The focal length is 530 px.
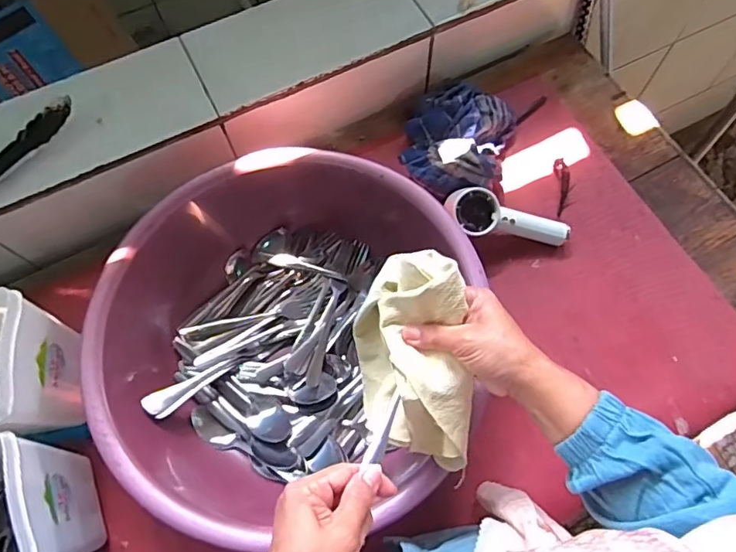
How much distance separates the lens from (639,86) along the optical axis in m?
1.140

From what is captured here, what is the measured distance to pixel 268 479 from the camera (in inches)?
22.56

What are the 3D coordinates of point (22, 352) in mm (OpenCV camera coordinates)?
(-323, 70, 505)

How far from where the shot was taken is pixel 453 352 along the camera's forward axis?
416mm

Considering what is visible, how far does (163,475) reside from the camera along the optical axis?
1.662 ft

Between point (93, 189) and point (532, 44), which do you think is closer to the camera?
point (93, 189)

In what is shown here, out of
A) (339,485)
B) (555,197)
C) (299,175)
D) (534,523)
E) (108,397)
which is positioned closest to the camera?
(339,485)

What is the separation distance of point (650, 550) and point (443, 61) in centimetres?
67.8

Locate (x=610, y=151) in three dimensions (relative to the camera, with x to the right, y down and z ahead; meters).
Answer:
(0.338, -0.174, 0.733)

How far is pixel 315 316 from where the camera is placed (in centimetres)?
63.9

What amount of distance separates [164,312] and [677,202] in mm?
663

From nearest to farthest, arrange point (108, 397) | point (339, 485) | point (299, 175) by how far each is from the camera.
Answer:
point (339, 485) → point (108, 397) → point (299, 175)

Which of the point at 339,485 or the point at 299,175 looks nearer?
the point at 339,485

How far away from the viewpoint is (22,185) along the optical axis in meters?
0.620

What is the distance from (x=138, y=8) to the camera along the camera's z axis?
1.476 m

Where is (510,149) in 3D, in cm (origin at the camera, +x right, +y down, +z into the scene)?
(20.1, -18.0, 74.3)

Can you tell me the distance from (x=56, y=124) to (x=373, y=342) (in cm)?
46.8

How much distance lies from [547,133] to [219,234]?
18.46 inches

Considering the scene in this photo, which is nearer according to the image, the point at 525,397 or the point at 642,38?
the point at 525,397

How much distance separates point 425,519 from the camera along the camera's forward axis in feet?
1.853

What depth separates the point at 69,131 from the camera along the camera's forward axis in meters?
0.643

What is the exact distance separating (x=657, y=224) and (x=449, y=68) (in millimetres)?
366

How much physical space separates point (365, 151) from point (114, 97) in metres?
0.332
